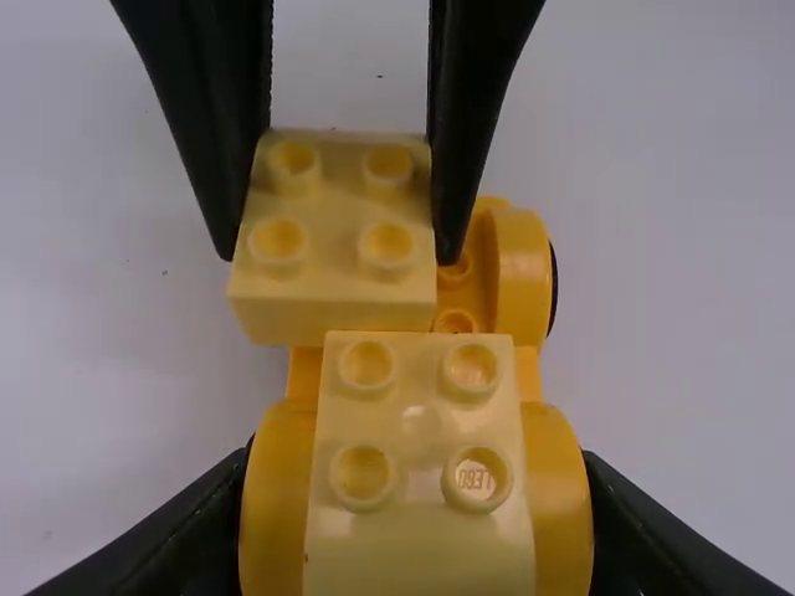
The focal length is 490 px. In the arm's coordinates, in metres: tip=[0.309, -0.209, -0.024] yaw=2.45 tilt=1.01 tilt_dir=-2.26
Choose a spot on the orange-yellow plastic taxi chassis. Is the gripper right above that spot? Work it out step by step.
Orange-yellow plastic taxi chassis: at (286, 497)
Spot straight below the gripper: (410, 478)
Gap right in the picture ≈ -0.019 m
Gap up in the picture ≈ -0.007 m
Picture right, in the arm's axes = (cos(yaw), sin(yaw)) = (cos(2.45), sin(2.45)) = (-0.770, 0.638)
Picture up, in the arm's axes = (-sin(yaw), cos(yaw)) = (-0.638, -0.770)
Move = gap right × picture right + gap up × picture up = -0.019 × (-0.770, 0.638) + (-0.007) × (-0.638, -0.770) = (0.019, -0.007) m
New position = tip + move = (0.309, -0.209) + (0.019, -0.007) = (0.328, -0.216) m
Length of the move = √(0.019² + (-0.007)²) = 0.02025 m
Lined up (within 0.02 m)? 0.02025 ≥ 0.02, so no
